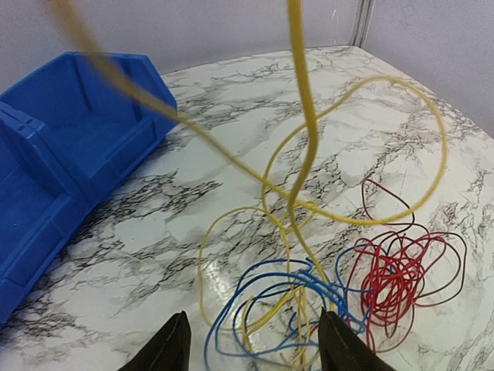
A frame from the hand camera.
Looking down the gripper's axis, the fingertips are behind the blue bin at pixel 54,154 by 0.12 m.
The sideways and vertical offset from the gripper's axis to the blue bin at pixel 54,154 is 0.18 m to the left and 0.04 m up.
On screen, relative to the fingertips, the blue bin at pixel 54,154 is higher.
